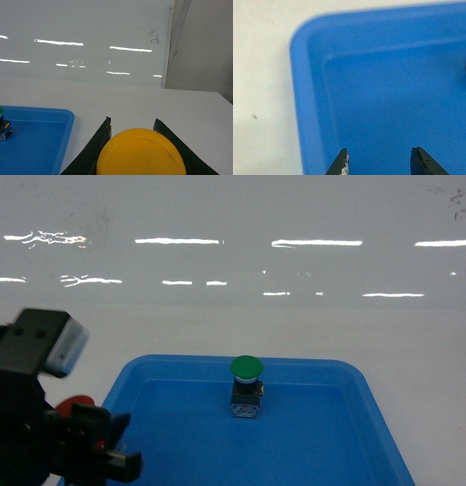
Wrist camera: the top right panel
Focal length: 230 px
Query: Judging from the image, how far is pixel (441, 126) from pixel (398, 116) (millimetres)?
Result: 34
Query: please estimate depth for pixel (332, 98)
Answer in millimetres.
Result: 188
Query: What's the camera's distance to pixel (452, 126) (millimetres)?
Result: 178
